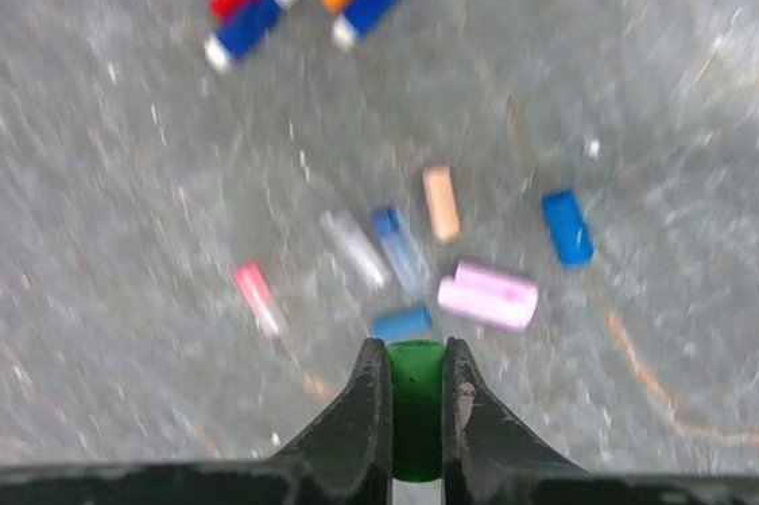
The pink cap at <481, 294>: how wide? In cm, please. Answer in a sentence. The width of the pink cap at <481, 294> is 2.3 cm.
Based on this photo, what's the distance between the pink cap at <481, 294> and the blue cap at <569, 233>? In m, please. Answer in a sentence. Taking depth into account, the pink cap at <481, 294> and the blue cap at <569, 233> are 0.049 m apart.
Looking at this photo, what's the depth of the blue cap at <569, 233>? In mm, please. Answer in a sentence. The z-distance from the camera to the blue cap at <569, 233> is 249 mm.
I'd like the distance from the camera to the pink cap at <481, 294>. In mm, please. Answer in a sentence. The pink cap at <481, 294> has a depth from the camera of 269 mm.
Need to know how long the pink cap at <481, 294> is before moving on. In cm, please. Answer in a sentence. Physically, the pink cap at <481, 294> is about 4.5 cm in length.
